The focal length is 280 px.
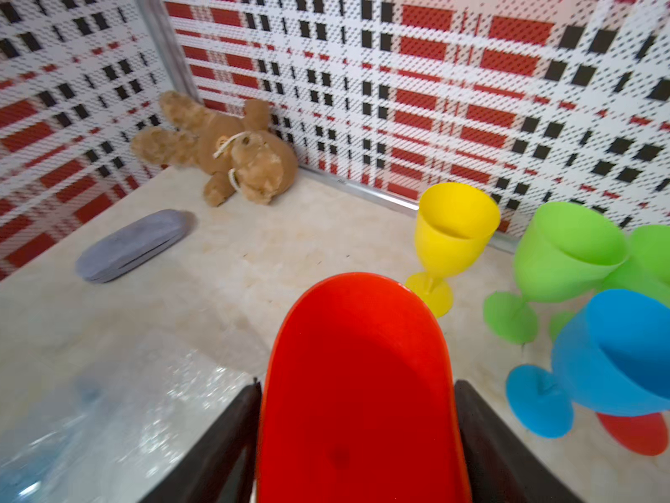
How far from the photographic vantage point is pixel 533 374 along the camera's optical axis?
343 mm

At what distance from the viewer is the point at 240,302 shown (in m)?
0.44

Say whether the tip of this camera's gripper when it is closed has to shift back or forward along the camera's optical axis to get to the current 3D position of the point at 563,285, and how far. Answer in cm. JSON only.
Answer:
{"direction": "forward", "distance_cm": 16.6}

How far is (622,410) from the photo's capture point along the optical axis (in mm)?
211

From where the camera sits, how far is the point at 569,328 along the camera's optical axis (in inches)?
9.55

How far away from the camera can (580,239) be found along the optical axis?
0.29 m

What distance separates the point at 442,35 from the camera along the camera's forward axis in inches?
14.45

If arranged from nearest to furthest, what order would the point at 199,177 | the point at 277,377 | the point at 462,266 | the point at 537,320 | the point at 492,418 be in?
1. the point at 492,418
2. the point at 277,377
3. the point at 462,266
4. the point at 537,320
5. the point at 199,177

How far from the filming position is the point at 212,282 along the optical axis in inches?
18.15

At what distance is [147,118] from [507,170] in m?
0.73

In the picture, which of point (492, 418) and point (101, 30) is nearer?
point (492, 418)

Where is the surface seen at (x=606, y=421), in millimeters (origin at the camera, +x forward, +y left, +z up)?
(308, -314, -183)

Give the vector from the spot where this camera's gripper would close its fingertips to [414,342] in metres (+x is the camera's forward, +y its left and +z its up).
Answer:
(0.018, -0.026, 0.015)

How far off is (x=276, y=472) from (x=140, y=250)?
489 mm

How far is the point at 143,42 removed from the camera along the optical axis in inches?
22.82

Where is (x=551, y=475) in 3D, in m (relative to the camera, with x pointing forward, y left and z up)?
(0.058, -0.047, -0.045)

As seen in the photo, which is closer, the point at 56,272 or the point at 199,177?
the point at 56,272

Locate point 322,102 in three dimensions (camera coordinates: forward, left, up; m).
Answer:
(0.538, 0.023, 0.267)

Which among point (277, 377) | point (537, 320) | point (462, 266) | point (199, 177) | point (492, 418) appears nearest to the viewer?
point (492, 418)

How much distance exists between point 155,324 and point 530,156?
1.990ft

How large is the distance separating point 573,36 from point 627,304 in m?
0.28

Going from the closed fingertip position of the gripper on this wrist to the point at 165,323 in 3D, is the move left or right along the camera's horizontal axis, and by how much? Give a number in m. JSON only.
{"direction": "left", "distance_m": 0.251}

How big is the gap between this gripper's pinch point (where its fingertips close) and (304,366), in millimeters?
26

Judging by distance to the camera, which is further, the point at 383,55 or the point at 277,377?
the point at 383,55

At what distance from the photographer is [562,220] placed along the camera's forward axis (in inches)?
11.50

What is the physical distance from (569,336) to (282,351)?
0.873 ft

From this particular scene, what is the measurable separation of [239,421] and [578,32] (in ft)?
1.51
